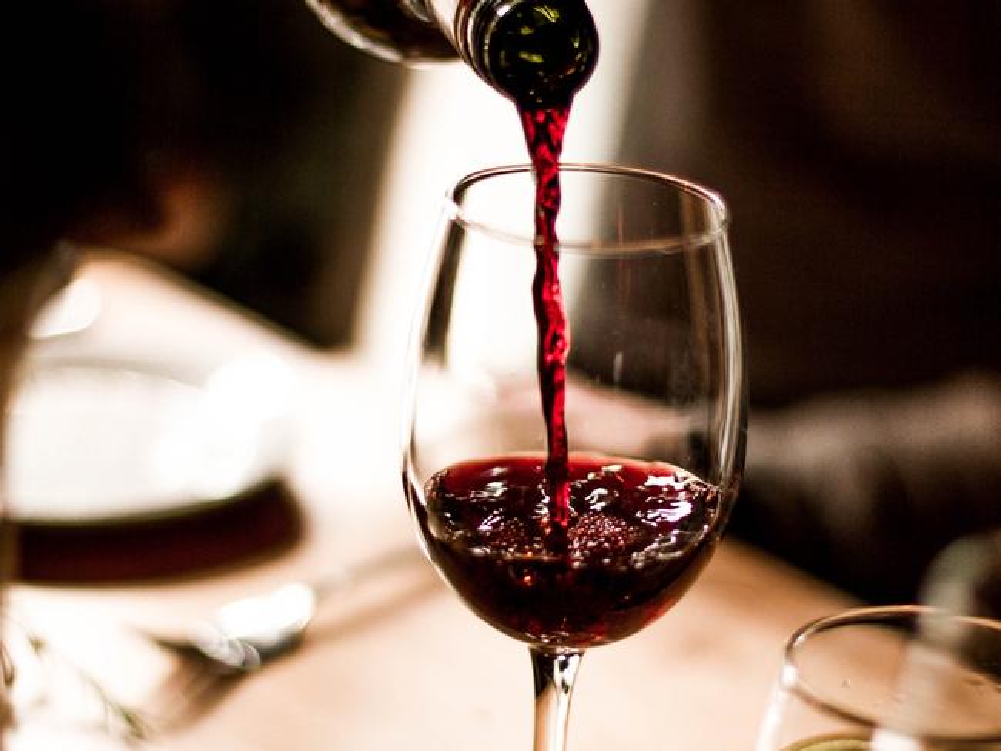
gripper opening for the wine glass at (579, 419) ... 7.7 cm
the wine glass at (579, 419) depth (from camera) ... 50.0 cm
